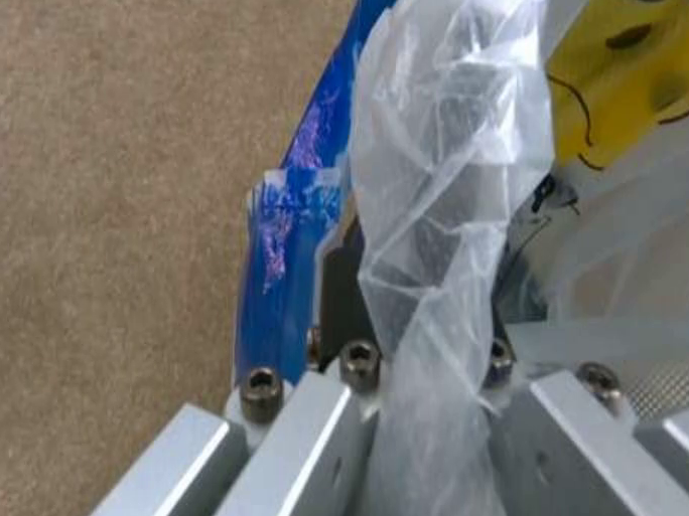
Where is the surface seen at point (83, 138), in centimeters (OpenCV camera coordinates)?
(-21.5, -7.4, 39.6)

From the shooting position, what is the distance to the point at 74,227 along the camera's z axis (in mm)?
379

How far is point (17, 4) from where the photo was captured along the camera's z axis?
40.2cm

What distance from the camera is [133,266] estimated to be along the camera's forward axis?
387 mm

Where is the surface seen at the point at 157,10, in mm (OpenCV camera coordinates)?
(-172, -171, 439)

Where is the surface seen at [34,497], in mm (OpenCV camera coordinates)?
(-214, 124, 335)

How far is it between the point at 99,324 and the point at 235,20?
0.795 ft

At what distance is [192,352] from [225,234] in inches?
3.10

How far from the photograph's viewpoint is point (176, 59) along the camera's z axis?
1.428 feet

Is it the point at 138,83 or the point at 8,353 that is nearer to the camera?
the point at 8,353

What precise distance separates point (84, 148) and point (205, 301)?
137 millimetres

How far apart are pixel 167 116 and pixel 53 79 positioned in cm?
9.2

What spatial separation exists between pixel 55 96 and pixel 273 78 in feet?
0.606

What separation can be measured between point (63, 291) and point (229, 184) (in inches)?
5.64

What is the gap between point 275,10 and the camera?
0.477 m

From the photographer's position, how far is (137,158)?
406mm

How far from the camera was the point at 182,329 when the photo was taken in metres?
0.388

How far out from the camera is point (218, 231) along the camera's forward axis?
414 mm

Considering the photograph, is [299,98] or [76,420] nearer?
[76,420]

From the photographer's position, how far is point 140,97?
41.7 cm
